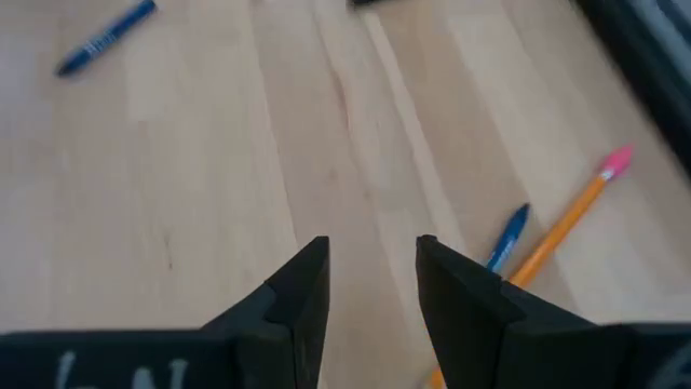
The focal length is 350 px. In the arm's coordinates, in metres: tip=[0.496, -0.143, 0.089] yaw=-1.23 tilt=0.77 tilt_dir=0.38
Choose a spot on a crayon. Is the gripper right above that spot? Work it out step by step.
Crayon: pixel (505, 235)
Where the gripper would land: (372, 293)
Gap right in the picture ~ 0.078 m
Gap up in the picture ~ 0.034 m
Picture right, in the arm's axes = (cos(yaw), sin(yaw)) = (cos(-1.23), sin(-1.23)) = (0.334, -0.942)
Picture up, in the arm's axes = (-sin(yaw), cos(yaw)) = (0.942, 0.334)
Move = gap right * picture right + gap up * picture up = 0.078 * (0.334, -0.942) + 0.034 * (0.942, 0.334) = (0.058, -0.062) m
New position = tip + move = (0.496, -0.143) + (0.058, -0.062) = (0.554, -0.205) m
Length of the move = sqrt(0.058**2 + (-0.062)**2) = 0.085 m
Lined up (within 0.02 m)? 0.085 >= 0.02, so no
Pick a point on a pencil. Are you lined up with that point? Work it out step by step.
Pencil: pixel (561, 220)
Where the gripper would land: (372, 293)
Gap right in the picture ~ 0.112 m
Gap up in the picture ~ 0.042 m
Picture right, in the arm's axes = (cos(yaw), sin(yaw)) = (cos(-1.23), sin(-1.23)) = (0.334, -0.942)
Picture up, in the arm's axes = (-sin(yaw), cos(yaw)) = (0.942, 0.334)
Move = gap right * picture right + gap up * picture up = 0.112 * (0.334, -0.942) + 0.042 * (0.942, 0.334) = (0.077, -0.091) m
New position = tip + move = (0.496, -0.143) + (0.077, -0.091) = (0.573, -0.234) m
Length of the move = sqrt(0.077**2 + (-0.091)**2) = 0.119 m
Lined up (within 0.02 m)? 0.119 >= 0.02, so no
